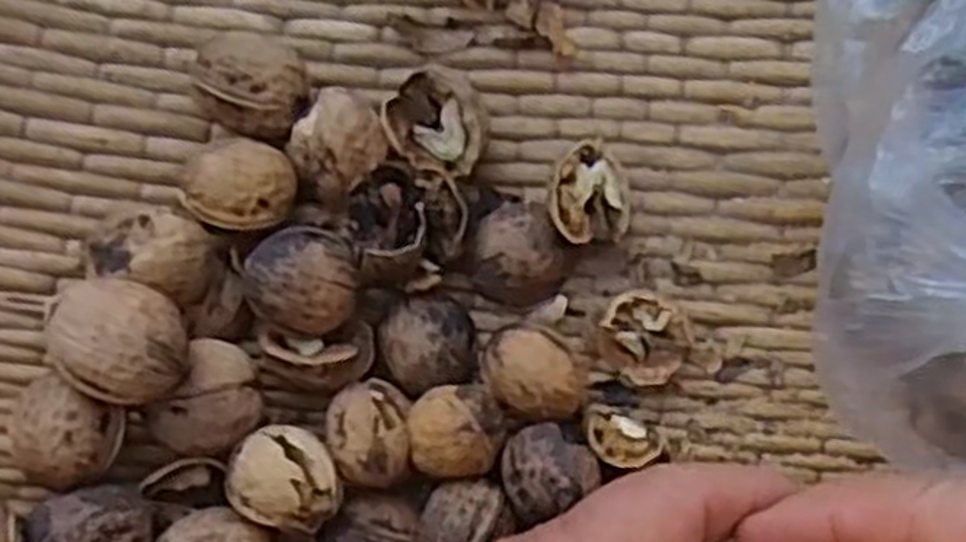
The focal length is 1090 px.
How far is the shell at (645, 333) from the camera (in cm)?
34.3
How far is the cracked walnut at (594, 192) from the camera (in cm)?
34.4
